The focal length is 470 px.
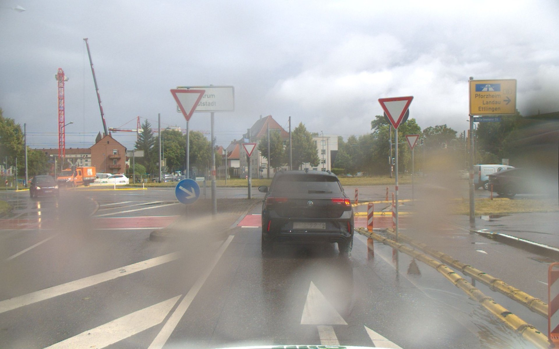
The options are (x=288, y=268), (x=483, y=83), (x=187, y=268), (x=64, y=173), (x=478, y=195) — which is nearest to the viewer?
(x=187, y=268)

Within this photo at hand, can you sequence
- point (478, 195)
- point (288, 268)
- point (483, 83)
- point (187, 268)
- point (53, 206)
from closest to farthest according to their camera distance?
point (187, 268)
point (288, 268)
point (483, 83)
point (478, 195)
point (53, 206)

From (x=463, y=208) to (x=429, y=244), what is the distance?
9.47 m

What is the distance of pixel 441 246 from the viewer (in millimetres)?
9841

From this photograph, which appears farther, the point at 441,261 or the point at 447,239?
the point at 447,239

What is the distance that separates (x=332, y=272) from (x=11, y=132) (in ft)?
281

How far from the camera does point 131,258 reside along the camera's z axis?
27.8 feet

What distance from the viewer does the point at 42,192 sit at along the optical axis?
35.0 metres

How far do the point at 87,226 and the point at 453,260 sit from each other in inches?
442

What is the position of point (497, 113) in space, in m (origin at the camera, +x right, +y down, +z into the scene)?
(6.92, -1.80, 15.26)

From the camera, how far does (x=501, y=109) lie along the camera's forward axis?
50.0 ft

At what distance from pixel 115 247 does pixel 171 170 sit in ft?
6.73

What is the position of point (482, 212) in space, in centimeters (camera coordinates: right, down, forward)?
(747, 148, 1771)

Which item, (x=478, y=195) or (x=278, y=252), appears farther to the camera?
(x=478, y=195)

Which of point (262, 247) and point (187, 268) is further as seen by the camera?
point (262, 247)

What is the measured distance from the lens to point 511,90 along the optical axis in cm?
1521

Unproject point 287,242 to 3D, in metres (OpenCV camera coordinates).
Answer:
(0.06, 1.21, 8.34)

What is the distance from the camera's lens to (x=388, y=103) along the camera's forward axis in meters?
11.2

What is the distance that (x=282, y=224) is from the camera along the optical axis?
8.37 meters

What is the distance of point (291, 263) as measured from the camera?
8.15m

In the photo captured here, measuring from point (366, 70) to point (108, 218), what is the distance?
445 inches

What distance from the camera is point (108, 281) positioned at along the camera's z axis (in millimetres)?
6844

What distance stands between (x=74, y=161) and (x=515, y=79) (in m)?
47.1
